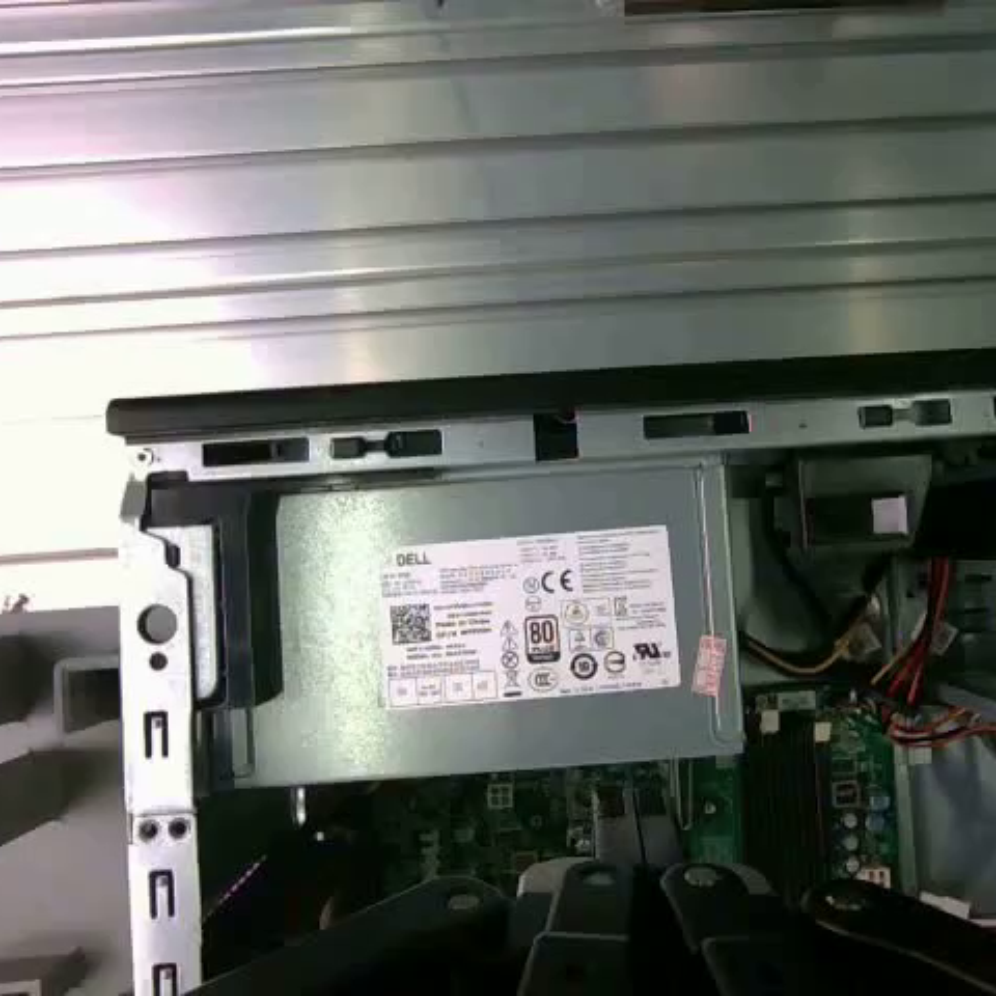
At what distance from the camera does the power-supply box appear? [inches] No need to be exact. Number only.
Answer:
8
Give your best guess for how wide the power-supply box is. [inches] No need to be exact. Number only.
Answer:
3
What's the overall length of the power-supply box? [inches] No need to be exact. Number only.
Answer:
5
